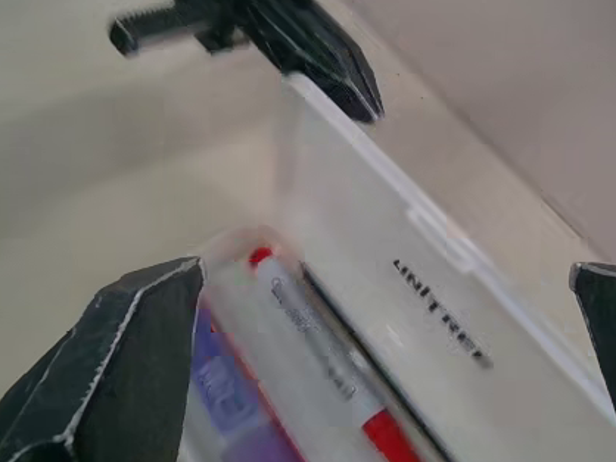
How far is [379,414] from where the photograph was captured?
0.240m

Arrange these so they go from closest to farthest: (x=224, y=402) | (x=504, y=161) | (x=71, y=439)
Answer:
(x=71, y=439)
(x=224, y=402)
(x=504, y=161)

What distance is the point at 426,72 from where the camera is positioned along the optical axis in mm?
372

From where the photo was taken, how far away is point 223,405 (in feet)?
0.807

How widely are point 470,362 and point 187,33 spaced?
0.561 ft

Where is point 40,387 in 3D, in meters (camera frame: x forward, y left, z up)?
(0.064, 0.028, -0.017)

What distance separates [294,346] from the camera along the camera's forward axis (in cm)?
26.0

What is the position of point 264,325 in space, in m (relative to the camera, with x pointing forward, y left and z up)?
(0.266, 0.019, -0.043)

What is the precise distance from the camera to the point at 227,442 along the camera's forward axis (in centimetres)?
23.9

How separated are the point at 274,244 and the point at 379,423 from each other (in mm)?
99

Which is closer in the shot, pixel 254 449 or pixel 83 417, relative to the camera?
pixel 83 417

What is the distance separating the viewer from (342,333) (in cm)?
26.0

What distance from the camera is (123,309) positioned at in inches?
2.92

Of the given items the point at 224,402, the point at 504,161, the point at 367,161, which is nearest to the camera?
the point at 367,161

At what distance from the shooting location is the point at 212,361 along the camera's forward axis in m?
0.256

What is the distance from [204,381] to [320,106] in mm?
127

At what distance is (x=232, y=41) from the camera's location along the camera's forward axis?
257 millimetres

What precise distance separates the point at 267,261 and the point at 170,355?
198 mm

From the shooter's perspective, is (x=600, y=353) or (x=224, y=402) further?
(x=224, y=402)

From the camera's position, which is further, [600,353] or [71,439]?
[600,353]

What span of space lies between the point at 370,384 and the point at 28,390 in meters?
0.198

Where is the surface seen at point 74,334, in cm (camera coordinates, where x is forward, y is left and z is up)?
(7.1, 2.8, -1.2)

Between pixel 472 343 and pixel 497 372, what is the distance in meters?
0.012
